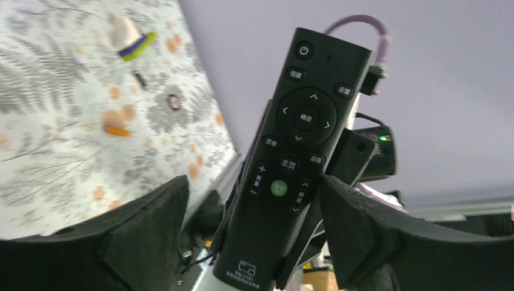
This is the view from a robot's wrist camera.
> What left-right shift would put the TCP in line with the remote, in mm?
Estimate: 22 mm to the right.
> Where is the battery left-right relative to the gripper fingers, and how far, in mm?
Estimate: 232 mm to the left.
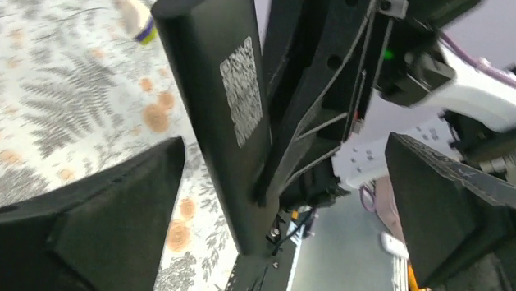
> What left-right shift would put the TCP in line with the remote at (x=221, y=94), in mm?
Estimate: 21 mm to the left.
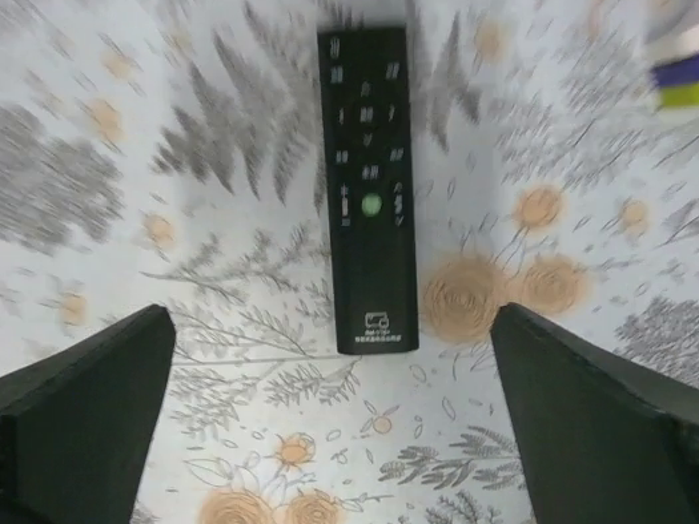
> What left-right shift would put the TCP in line with the slim black rectangular remote control at (x=368, y=206), in mm?
Estimate: 15 mm to the right.
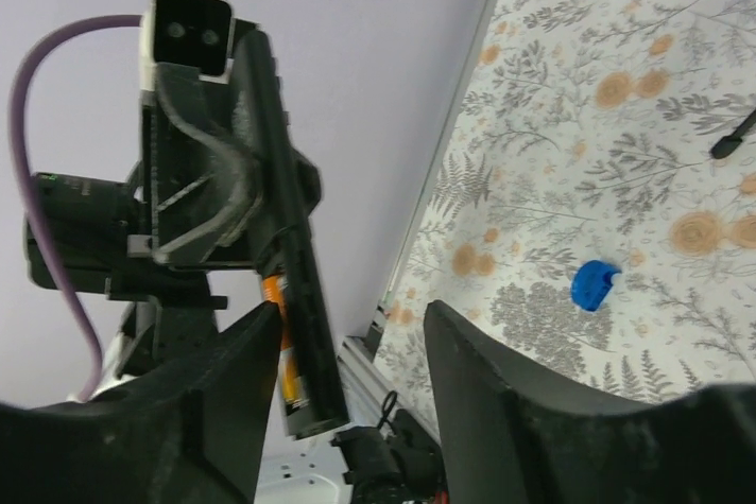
> What left-right shift would put the TCP in line with the remote control at (x=295, y=271), in mm?
Estimate: 17 mm to the left.
